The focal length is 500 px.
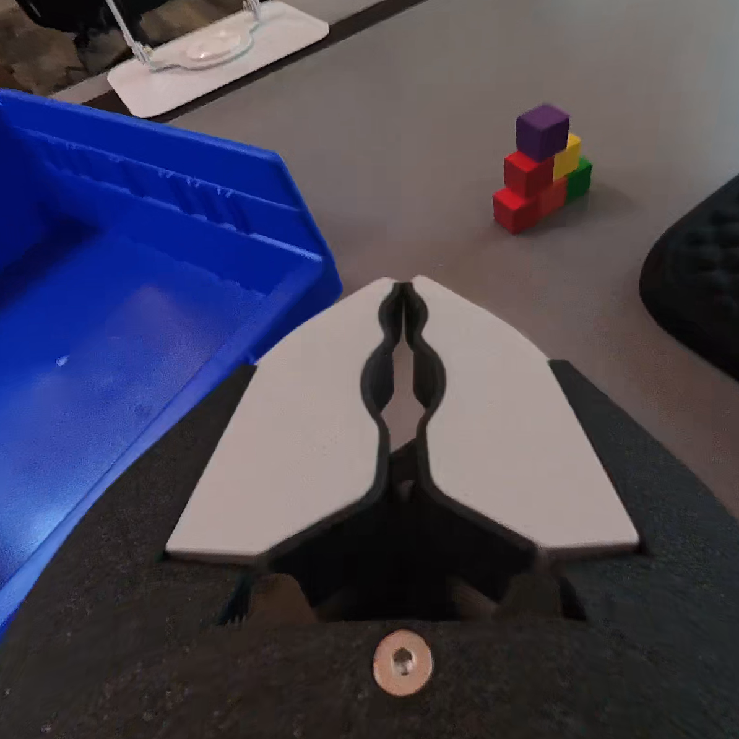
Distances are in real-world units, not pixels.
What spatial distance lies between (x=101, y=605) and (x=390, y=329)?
3.01 inches

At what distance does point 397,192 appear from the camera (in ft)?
1.095

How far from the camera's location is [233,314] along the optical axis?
303 millimetres

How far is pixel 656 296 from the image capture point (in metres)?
0.229

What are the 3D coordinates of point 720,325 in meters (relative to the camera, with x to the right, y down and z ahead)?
(0.156, -0.021, 0.208)

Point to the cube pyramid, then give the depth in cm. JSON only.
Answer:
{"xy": [543, 172], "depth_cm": 26.4}

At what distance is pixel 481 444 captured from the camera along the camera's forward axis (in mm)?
79

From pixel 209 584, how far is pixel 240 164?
0.660 feet

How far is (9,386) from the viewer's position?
31.5 centimetres

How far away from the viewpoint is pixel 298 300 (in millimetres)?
233

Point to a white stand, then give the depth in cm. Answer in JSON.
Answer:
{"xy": [209, 51], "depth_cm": 51.9}

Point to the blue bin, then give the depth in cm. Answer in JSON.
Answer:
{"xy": [36, 333], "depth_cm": 33.5}

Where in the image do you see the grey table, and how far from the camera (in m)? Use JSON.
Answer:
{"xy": [453, 57], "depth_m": 0.421}

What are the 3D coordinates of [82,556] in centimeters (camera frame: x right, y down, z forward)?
(-3.6, 2.3, 7.0)

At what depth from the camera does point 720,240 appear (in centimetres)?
22.8

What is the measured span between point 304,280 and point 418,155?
179mm

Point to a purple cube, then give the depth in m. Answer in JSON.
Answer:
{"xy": [542, 130], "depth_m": 0.242}

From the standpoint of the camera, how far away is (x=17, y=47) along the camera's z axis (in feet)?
9.587

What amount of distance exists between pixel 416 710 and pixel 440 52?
507 mm
